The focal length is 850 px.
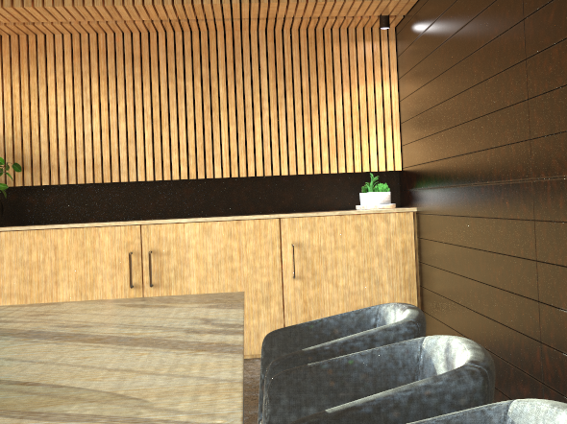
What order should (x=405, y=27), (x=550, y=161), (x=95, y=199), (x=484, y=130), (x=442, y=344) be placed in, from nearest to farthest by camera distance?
1. (x=442, y=344)
2. (x=550, y=161)
3. (x=484, y=130)
4. (x=405, y=27)
5. (x=95, y=199)

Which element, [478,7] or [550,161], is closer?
[550,161]

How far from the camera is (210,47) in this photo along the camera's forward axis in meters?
8.23

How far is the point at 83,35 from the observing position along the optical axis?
26.9 feet

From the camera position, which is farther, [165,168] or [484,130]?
[165,168]

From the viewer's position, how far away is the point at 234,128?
27.1 ft

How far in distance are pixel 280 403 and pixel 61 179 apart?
5870mm

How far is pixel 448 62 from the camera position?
6260 mm

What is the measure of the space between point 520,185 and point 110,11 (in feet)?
13.4

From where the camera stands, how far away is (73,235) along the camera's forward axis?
7.60 meters

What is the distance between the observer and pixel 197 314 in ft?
11.8

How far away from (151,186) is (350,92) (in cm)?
217

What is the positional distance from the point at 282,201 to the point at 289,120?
2.69 ft

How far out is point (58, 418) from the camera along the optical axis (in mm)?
1926

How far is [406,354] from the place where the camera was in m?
2.75

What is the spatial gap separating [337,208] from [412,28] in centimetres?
200

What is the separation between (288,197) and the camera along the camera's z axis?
848 centimetres

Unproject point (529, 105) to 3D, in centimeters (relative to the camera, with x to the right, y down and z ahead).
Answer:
(133, -58, 452)

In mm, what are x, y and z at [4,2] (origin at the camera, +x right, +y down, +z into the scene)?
(-2258, -1707, 7030)

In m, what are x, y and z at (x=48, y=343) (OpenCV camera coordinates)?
(-0.80, 0.45, 3.02)

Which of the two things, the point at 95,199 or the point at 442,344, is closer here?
the point at 442,344

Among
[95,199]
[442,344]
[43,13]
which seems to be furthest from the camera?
[95,199]

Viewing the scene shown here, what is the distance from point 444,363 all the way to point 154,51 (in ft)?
20.4
